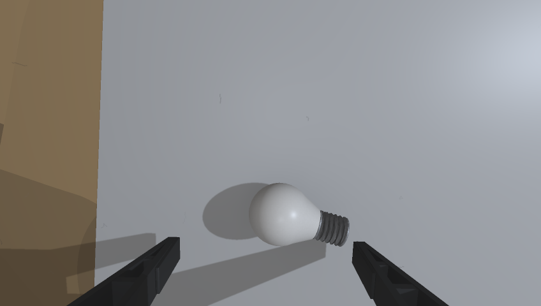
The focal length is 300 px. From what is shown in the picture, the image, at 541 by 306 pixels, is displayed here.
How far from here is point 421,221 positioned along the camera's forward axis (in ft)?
0.506

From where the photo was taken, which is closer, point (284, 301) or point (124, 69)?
point (124, 69)

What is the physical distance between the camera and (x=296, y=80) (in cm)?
14.2

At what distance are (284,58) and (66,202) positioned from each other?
12.8 cm

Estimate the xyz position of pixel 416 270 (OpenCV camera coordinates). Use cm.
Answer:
(7.7, 6.2, 15.9)

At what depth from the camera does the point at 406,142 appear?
0.147m

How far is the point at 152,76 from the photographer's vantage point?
0.462 ft

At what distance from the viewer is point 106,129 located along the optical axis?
14.5cm

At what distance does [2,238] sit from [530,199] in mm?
268

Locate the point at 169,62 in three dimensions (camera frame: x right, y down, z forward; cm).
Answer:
(-4.7, -4.2, 14.0)

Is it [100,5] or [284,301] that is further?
[284,301]

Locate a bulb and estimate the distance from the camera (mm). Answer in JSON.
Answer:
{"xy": [293, 218], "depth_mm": 125}

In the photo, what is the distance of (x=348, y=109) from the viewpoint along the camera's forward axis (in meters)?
0.144

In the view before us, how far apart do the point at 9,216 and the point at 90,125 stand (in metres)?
0.064

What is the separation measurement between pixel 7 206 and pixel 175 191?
84 mm

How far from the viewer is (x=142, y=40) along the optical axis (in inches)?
5.44

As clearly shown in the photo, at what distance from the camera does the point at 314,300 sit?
0.528 ft
